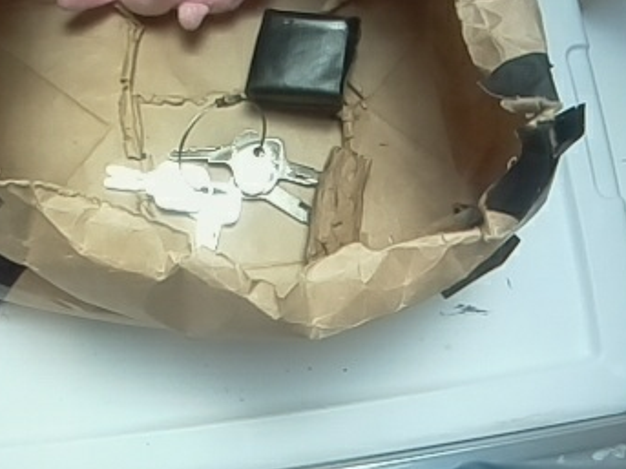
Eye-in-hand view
Which sits in front relative to the camera, point 413,62 or point 108,327? point 108,327
Need depth of point 135,422 from the camera. (in m) Number only. 0.266
Depth reading at point 20,39 (m)? Number only. 0.298
